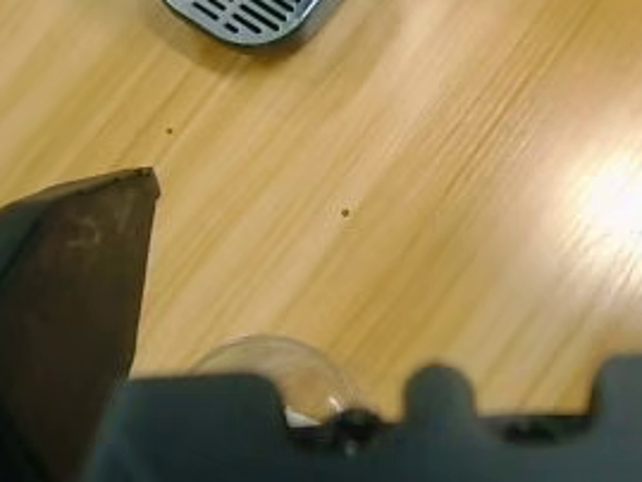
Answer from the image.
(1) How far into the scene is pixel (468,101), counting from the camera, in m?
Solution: 0.345 metres.
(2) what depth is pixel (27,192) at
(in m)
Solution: 0.366 metres.
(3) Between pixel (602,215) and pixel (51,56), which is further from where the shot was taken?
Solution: Pixel (51,56).
